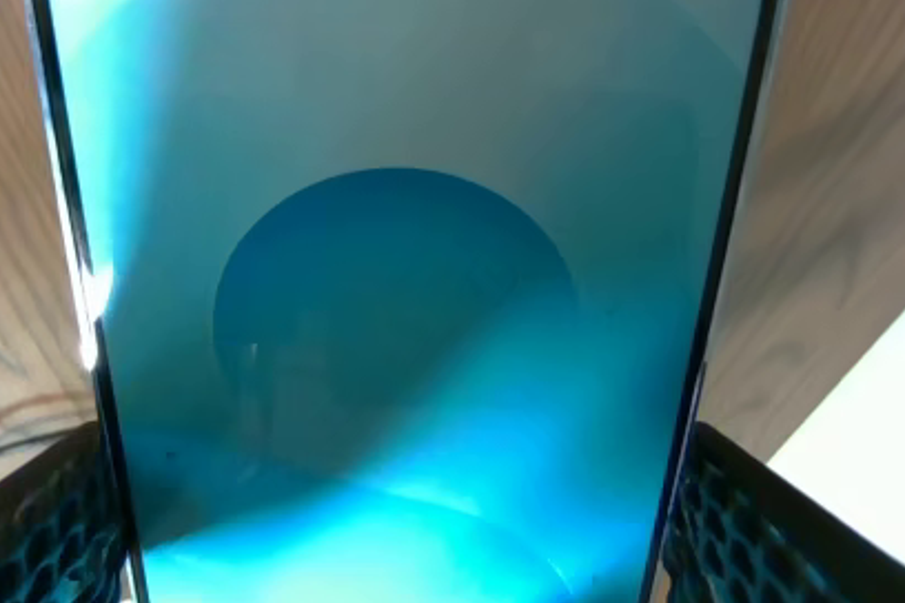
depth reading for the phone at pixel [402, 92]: 7.1 cm
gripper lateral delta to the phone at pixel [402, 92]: 0.3 cm to the right
